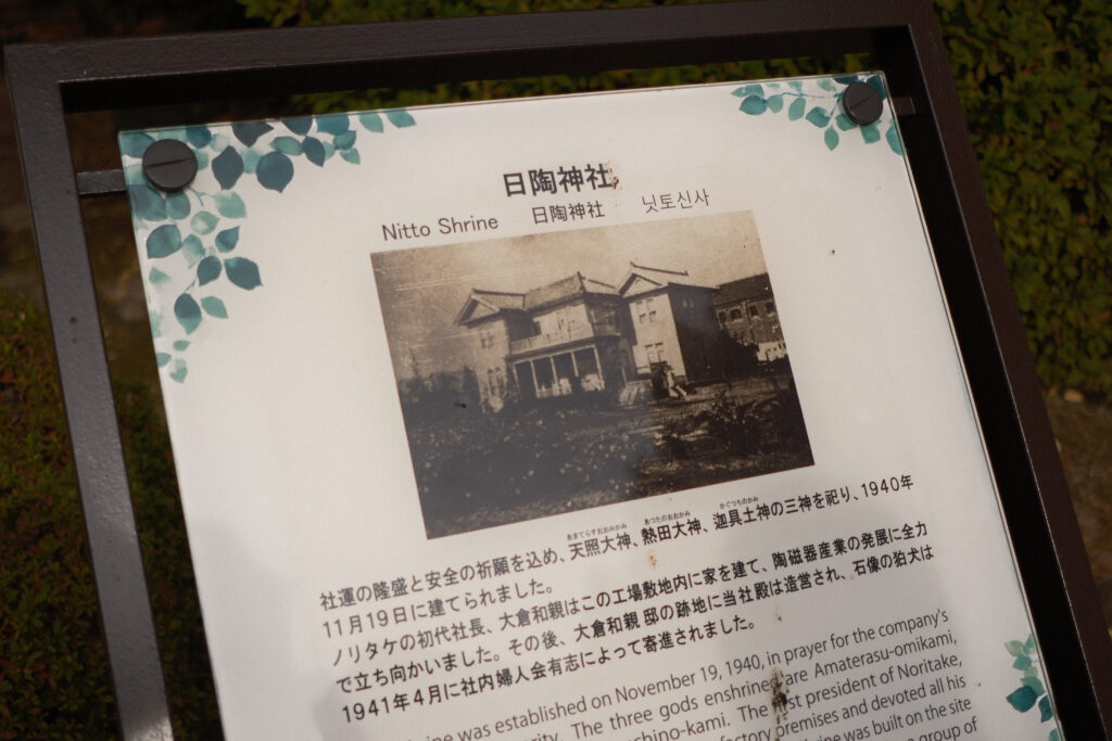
Query: Give me the depth of the sepia photograph seen at (x=588, y=368). I need it in cm. No need to be exact. Just the number.
Result: 71
Query: Estimate how far from the lens point (x=374, y=178) is. I need it in cm. No need to be exact. Just the number.
Result: 70
Query: Judge whether point (x=402, y=377) lies more than 100 cm away from the camera. Return a boolean.
Result: False
Query: What depth would a depth sensor at the camera report for point (x=672, y=126), in cm? No need to be exact. Just the number.
Result: 75
